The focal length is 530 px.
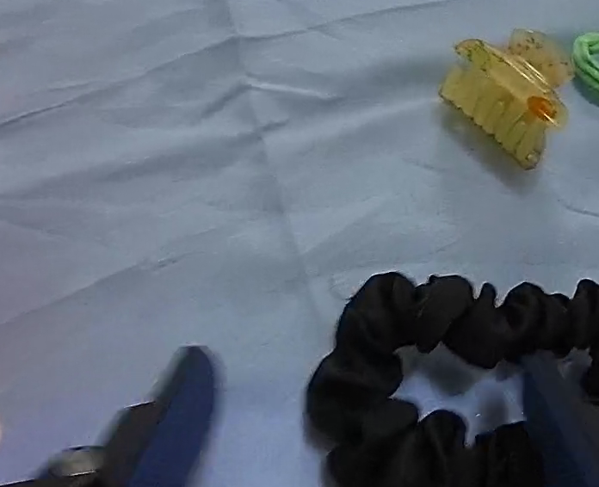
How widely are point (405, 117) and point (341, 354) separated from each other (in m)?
0.08

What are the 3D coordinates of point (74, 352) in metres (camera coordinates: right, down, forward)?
(-0.060, 0.029, 0.130)

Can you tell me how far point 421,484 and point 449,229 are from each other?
7.2 cm

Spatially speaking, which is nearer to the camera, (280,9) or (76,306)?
(76,306)

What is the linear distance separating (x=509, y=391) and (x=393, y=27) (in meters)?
0.13

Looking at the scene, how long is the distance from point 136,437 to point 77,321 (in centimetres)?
5.9

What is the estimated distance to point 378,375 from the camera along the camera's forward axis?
0.388 ft

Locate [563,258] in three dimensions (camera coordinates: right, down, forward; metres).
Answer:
(0.078, 0.005, 0.144)

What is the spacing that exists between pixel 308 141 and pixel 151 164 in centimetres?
4.7

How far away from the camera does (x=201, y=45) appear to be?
0.549ft

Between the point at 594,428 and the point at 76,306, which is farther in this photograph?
the point at 76,306

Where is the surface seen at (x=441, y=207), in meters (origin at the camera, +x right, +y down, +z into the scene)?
(0.041, -0.010, 0.149)

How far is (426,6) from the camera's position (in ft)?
0.59

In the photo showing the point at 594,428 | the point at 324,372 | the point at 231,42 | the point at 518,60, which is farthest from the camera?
the point at 231,42

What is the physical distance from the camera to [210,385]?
0.11 m

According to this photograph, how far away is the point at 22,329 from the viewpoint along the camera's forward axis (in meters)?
0.13

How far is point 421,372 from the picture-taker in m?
0.13

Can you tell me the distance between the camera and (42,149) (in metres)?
0.15

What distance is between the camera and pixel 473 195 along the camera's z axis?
15.1 centimetres

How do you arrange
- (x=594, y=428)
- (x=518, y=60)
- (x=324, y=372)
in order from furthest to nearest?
(x=518, y=60), (x=324, y=372), (x=594, y=428)

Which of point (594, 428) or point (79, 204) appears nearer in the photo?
point (594, 428)

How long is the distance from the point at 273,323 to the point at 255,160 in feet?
0.16

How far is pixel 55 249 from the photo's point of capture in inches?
5.55
